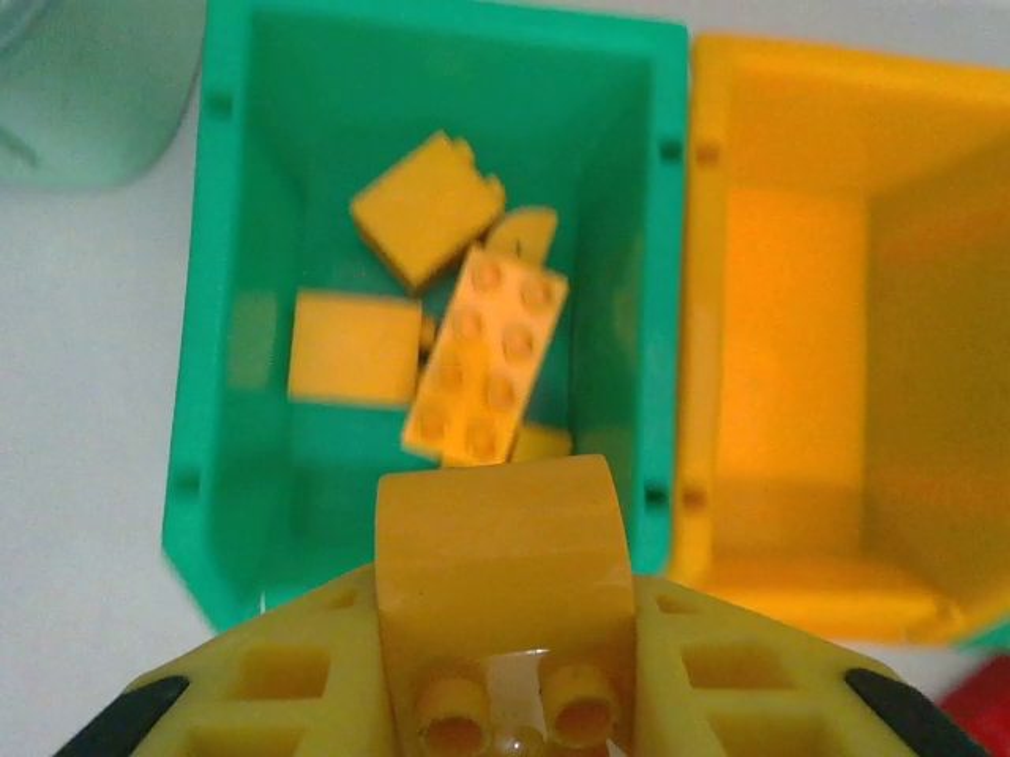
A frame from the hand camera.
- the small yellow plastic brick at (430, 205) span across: 0.041 m
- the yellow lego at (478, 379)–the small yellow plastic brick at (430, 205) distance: 0.057 m
